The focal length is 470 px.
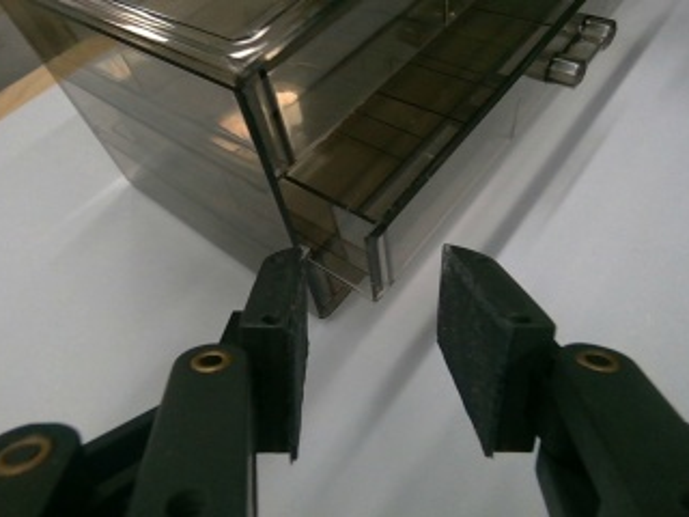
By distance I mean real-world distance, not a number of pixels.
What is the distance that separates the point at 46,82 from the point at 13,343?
0.780 ft

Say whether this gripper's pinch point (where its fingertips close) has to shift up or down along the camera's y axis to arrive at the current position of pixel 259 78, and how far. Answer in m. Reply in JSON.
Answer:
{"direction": "up", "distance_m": 0.046}

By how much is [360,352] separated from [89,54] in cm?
13.0

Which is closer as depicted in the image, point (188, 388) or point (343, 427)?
point (188, 388)

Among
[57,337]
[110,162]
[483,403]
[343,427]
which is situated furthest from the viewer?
[110,162]

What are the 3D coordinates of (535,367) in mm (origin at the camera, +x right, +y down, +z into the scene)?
(30, 17, 74)

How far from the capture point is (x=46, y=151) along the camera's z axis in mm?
259

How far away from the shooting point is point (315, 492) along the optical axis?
0.144 metres

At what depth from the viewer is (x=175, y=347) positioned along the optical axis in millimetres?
179

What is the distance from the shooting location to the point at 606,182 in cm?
20.0

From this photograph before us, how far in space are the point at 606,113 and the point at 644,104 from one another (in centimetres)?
1.8

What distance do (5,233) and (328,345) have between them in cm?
17.8

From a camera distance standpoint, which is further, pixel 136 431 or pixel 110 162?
pixel 110 162

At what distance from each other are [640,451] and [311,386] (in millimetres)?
122

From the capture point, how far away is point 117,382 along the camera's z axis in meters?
0.173

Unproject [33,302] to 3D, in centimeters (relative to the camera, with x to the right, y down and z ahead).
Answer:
(-13.7, 1.9, 19.9)

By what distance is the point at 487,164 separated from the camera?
0.207 meters

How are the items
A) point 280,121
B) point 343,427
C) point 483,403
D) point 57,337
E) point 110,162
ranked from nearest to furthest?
point 483,403 < point 280,121 < point 343,427 < point 57,337 < point 110,162

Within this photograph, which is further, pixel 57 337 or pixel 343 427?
pixel 57 337

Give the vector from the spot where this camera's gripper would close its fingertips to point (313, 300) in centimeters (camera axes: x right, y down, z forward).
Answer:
(-1.7, 0.9, 6.6)

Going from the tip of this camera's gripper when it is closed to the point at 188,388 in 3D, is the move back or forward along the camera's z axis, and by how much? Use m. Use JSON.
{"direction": "back", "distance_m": 0.050}

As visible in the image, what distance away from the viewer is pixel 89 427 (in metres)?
0.165

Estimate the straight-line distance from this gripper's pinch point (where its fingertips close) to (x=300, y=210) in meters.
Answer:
0.031

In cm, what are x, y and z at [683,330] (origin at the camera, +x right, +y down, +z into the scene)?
(11.4, 2.4, 16.0)

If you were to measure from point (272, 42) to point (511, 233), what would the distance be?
5.04 inches

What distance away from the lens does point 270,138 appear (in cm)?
10.9

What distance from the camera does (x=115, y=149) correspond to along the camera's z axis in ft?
0.668
